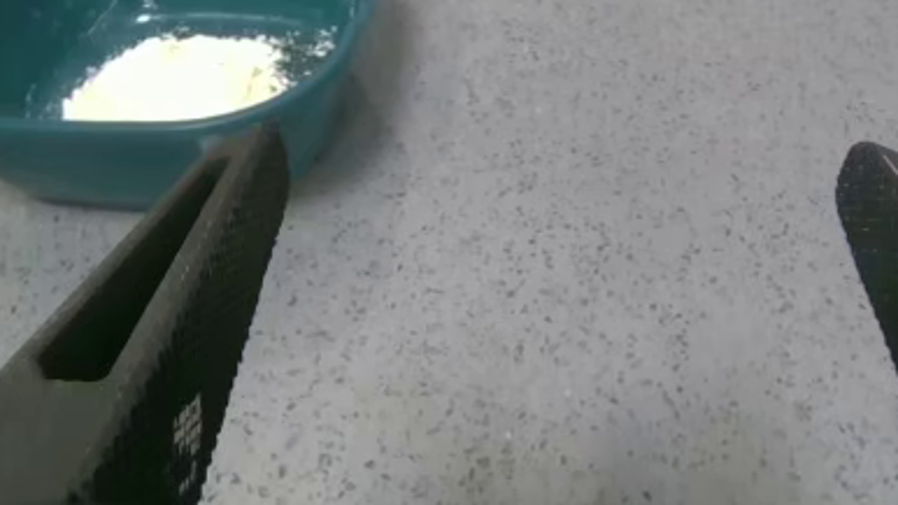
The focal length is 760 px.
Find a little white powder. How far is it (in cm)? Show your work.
Pixel: (191, 77)
Edges: (87, 77), (287, 77)
Span in pixels = 287 - 87 = 200 px
Real span ≈ 11.1 cm
Distance = focal length × real span / span in pixels = 760 × 11.1 / 200 = 42.2 cm
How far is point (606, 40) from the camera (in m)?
0.447
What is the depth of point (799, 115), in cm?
40.1
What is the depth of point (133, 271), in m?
0.087
